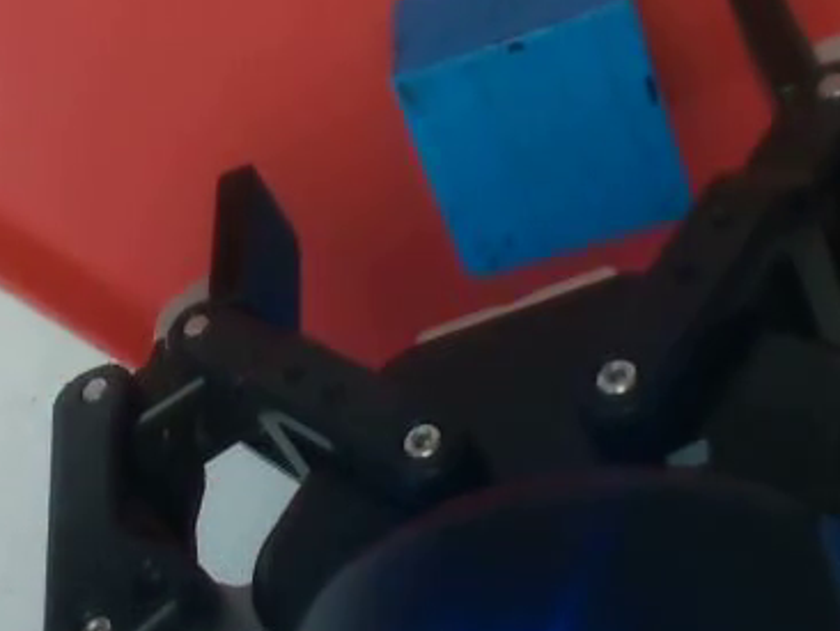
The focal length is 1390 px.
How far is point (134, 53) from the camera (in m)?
0.33
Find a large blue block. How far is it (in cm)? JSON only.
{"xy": [526, 86], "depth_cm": 24.2}
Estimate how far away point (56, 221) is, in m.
0.36
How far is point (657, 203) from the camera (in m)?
0.25
